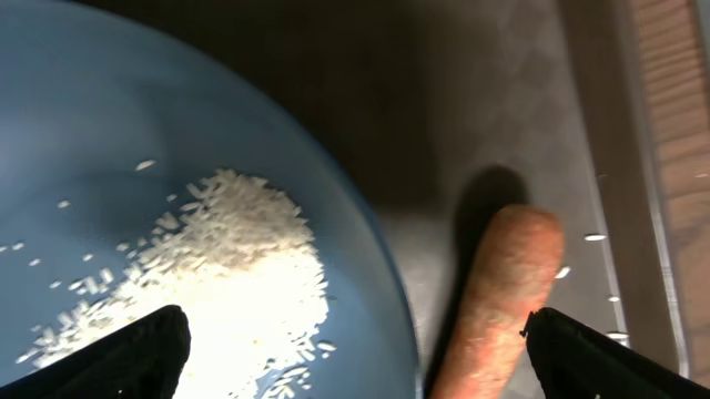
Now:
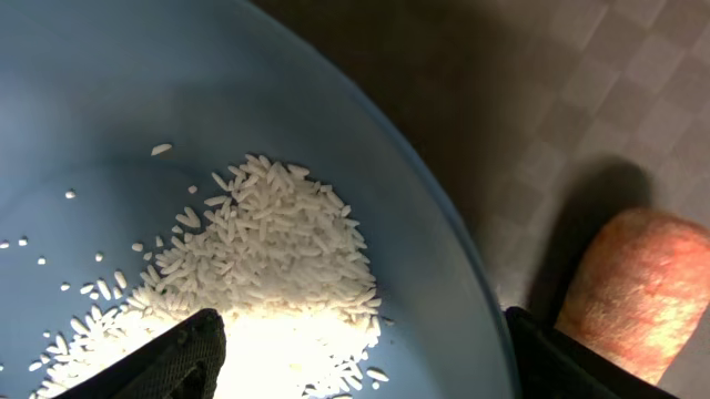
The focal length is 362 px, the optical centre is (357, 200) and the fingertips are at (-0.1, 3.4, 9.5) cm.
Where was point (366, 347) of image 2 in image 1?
[316, 323]
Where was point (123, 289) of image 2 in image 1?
[109, 284]
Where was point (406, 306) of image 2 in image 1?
[346, 286]
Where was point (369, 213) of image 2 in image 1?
[317, 215]
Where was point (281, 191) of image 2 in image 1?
[245, 196]
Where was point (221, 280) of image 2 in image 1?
[195, 272]
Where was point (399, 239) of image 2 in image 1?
[340, 234]
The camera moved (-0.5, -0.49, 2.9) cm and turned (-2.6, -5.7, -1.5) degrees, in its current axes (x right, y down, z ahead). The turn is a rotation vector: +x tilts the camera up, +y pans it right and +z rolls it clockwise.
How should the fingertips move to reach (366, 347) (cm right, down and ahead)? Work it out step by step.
Match in image 1: (316, 323)
Lens distortion: small
With the camera's turn undone = (316, 323) rotated by (2.6, 5.7, 1.5) degrees = (350, 304)
Shift in y = 304 - 347 = -43 px
Pixels from centre = 304 - 200 = 104 px
Depth = (focal length * move down - pixels from centre * move ahead) / shift = (362 * (-0.49) - 104 * 2.9) / (-43) = (-177.38 - 301.6) / (-43) = -478.98 / (-43) = 11.1 cm
Right of the camera = (x - centre x) * depth / focal length = (366 - 357) * 11.1 / 362 = 0.3 cm
Down from the camera = (y - centre y) * depth / focal length = (347 - 200) * 11.1 / 362 = 4.5 cm
Offset = (right, down, depth) - fingertips = (0.3, 4.5, 11.1) - (-0.1, 3.4, 9.5) = (0.4, 1.1, 1.6) cm
Between the fingers? maybe
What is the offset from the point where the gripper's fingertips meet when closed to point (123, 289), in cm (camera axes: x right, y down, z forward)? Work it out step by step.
Match in image 1: (109, 284)
Lens distortion: small
With the camera's turn undone = (109, 284) rotated by (2.6, 5.7, 1.5) degrees = (159, 257)
Shift in x = 159 - 123 = 36 px
Pixels from centre = 159 - 357 = -198 px
Depth = (focal length * move right - pixels from centre * move ahead) / shift = (362 * (-0.5) - (-198) * 2.9) / 36 = (-181 - (-574.2)) / 36 = 393.2 / 36 = 10.9 cm
Right of the camera = (x - centre x) * depth / focal length = (123 - 357) * 10.9 / 362 = -7.0 cm
Down from the camera = (y - centre y) * depth / focal length = (289 - 200) * 10.9 / 362 = 2.7 cm
Offset = (right, down, depth) - fingertips = (-7.0, 2.7, 10.9) - (-0.1, 3.4, 9.5) = (-6.9, -0.7, 1.4) cm
Between the fingers? no
